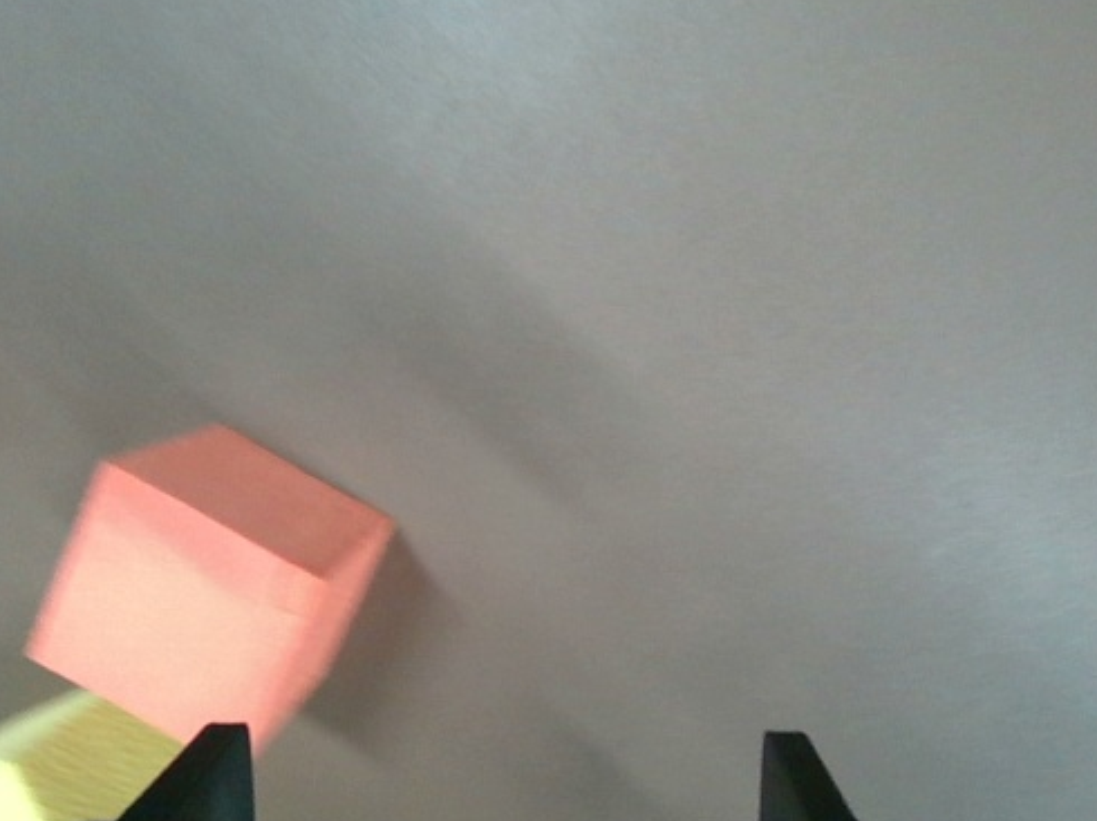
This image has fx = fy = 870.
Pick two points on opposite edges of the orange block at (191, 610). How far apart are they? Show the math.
Physical size ~ 8.0 cm
Opposite edges: (139, 716), (270, 454)
Apparent size = sqrt((270 - 139)**2 + (716 - 454)**2) = 293 px
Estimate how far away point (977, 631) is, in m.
0.249
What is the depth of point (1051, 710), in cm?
25.1
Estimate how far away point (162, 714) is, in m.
0.222
